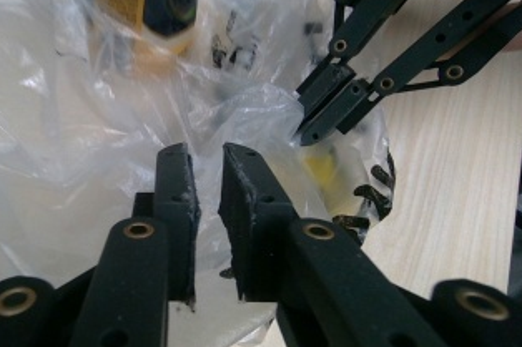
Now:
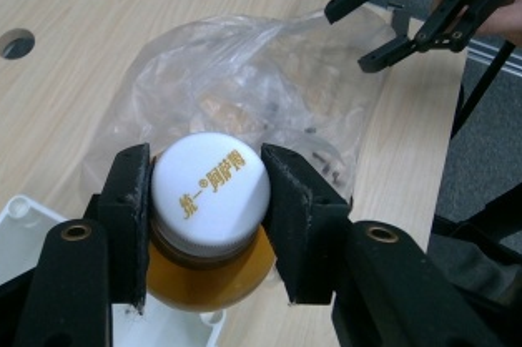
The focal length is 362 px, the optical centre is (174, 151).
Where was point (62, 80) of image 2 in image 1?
out of view
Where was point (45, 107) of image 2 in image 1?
out of view
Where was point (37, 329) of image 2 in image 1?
on the gripper
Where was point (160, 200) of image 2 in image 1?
moved
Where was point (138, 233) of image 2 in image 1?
on the gripper
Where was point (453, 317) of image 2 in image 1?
on the gripper
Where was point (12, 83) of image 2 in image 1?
out of view
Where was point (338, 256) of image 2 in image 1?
on the gripper
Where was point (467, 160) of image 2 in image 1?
hidden
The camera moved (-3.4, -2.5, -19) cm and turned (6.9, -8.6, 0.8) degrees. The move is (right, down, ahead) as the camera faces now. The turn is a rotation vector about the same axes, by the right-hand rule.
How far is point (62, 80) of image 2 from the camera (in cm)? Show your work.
Same point in image 1: out of view, so can't triangulate
Depth ≈ 43.4 cm
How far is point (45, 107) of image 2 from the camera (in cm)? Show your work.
Same point in image 1: out of view, so can't triangulate
Depth ≈ 42.0 cm
